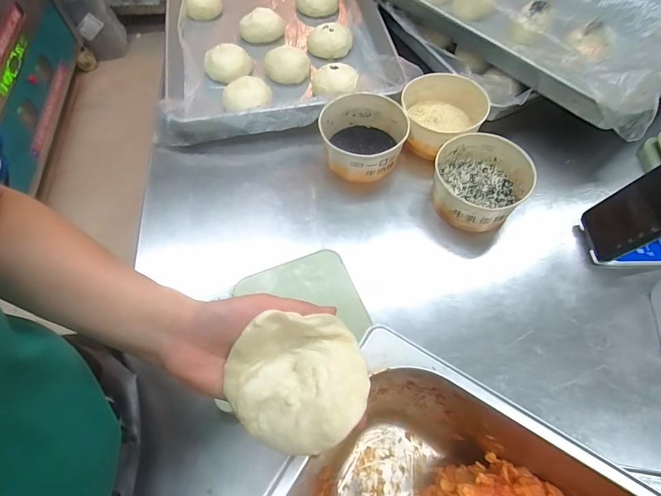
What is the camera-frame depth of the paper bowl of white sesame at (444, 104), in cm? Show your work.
Edges: (401, 103), (490, 103)
Real size parallel to the image plane ≈ 14.1 cm
Size in the image = 490 - 401 = 89 px
Focal length ≈ 380 px
Distance from the camera = focal length · real size / size in the image = 380 · 14.1 / 89 = 60.2 cm
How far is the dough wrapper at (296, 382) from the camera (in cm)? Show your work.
Edges: (223, 382), (370, 382)
Real size parallel to the image plane ≈ 10.5 cm
Size in the image = 370 - 223 = 147 px
Distance from the camera = focal length · real size / size in the image = 380 · 10.5 / 147 = 27.1 cm
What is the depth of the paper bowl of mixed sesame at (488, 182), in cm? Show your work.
Edges: (432, 181), (536, 181)
Real size parallel to the image plane ≈ 14.8 cm
Size in the image = 536 - 432 = 104 px
Distance from the camera = focal length · real size / size in the image = 380 · 14.8 / 104 = 54.1 cm
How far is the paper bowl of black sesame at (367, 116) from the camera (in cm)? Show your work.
Edges: (318, 126), (409, 126)
Real size parallel to the image plane ≈ 13.9 cm
Size in the image = 409 - 318 = 91 px
Distance from the camera = focal length · real size / size in the image = 380 · 13.9 / 91 = 58.0 cm
